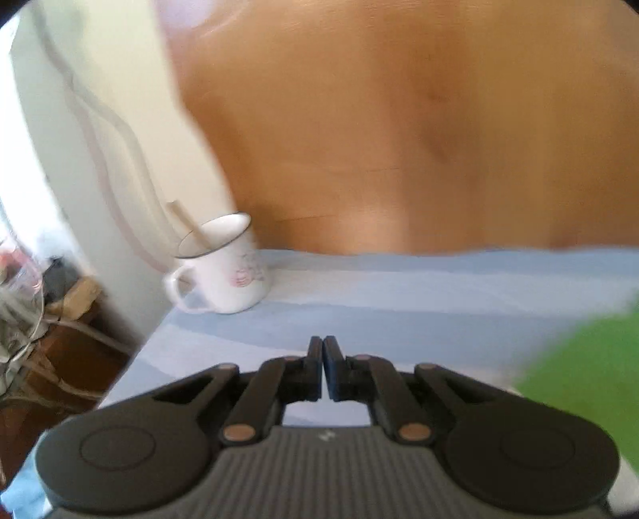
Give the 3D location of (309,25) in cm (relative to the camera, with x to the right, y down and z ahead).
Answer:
(-1.5, -22.4, 19.9)

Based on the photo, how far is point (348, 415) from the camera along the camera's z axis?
0.192 m

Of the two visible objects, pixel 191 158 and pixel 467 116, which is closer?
pixel 467 116

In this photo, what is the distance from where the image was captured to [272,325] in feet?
0.939

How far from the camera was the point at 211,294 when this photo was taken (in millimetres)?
284

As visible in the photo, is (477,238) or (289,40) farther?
(477,238)

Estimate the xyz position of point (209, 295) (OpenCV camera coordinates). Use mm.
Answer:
(-117, 22, 284)

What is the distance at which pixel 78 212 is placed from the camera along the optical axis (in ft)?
1.090

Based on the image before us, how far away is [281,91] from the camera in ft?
0.829

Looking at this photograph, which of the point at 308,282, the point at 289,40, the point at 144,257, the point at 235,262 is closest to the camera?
the point at 289,40

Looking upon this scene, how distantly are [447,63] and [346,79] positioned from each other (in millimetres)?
95

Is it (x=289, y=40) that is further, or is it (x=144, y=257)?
(x=144, y=257)

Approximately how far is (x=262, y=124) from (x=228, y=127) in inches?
1.73

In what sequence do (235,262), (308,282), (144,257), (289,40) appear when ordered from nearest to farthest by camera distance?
1. (289,40)
2. (235,262)
3. (308,282)
4. (144,257)

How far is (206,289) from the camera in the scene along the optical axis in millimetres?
280

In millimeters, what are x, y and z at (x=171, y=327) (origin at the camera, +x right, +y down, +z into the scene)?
(-181, 63, 310)

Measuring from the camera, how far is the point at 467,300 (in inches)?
10.10

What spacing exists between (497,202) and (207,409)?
308mm

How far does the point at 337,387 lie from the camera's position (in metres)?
0.094

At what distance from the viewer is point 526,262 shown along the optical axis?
0.278 meters

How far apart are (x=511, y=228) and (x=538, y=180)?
0.064m

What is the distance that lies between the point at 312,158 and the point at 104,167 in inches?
13.88

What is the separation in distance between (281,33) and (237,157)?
157 mm
